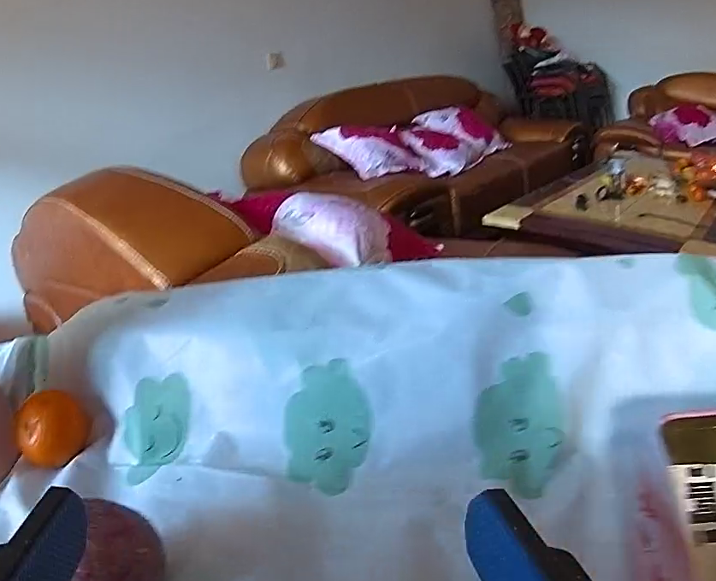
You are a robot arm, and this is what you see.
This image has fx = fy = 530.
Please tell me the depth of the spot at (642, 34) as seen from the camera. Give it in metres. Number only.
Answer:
3.356
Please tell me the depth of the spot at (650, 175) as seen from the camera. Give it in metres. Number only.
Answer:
1.821
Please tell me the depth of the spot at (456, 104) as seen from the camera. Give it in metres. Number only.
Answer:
3.245
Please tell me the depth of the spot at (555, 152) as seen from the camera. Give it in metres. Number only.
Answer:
2.951
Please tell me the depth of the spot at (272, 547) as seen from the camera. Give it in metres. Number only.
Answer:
0.195
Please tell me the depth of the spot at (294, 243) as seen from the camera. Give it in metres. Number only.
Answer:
1.181
